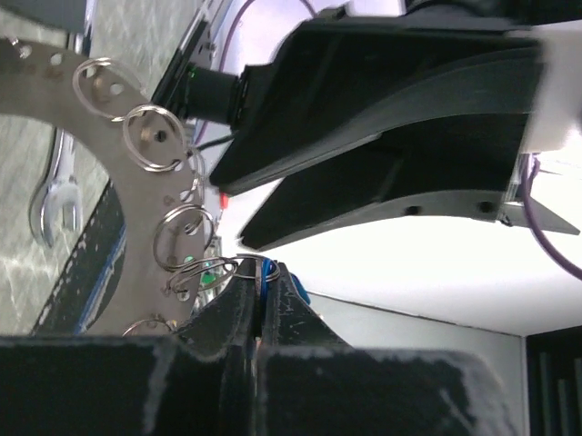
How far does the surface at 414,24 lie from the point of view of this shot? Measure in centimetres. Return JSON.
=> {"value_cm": 14.8}
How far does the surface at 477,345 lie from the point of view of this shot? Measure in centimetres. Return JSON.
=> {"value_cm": 271.4}
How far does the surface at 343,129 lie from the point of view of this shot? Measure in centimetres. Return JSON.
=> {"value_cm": 14.6}
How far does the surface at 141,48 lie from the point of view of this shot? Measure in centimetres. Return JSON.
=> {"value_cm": 35.6}
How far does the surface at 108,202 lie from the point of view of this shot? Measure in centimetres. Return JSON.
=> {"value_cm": 35.7}
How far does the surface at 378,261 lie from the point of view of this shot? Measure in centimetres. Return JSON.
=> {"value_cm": 201.2}
